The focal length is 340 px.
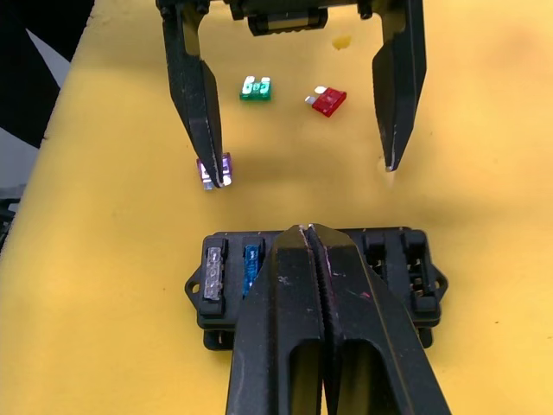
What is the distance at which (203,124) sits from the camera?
13.6 centimetres

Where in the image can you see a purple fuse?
[226, 165]

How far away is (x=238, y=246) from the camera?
0.14 m

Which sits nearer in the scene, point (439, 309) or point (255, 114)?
point (439, 309)

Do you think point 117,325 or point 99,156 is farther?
point 99,156

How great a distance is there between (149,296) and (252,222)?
2.35 inches

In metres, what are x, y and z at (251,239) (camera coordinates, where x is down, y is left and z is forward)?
(0.015, 0.009, 0.139)

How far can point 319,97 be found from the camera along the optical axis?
19.9 cm

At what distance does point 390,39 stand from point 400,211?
7.9cm

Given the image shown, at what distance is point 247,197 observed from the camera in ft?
0.58

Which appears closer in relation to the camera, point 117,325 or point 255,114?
point 117,325

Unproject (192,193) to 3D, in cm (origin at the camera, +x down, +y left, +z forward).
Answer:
(-0.5, 4.3, 17.9)

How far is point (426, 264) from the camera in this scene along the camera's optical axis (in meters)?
0.13

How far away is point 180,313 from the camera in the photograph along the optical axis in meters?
0.15

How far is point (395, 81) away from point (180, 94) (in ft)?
0.29

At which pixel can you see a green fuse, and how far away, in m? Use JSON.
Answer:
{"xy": [256, 87], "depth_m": 0.203}

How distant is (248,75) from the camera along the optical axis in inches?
8.37

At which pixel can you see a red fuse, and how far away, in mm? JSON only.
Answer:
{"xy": [328, 101], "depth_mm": 196}

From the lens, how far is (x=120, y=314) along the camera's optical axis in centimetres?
15.3

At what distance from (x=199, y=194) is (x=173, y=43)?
0.07m
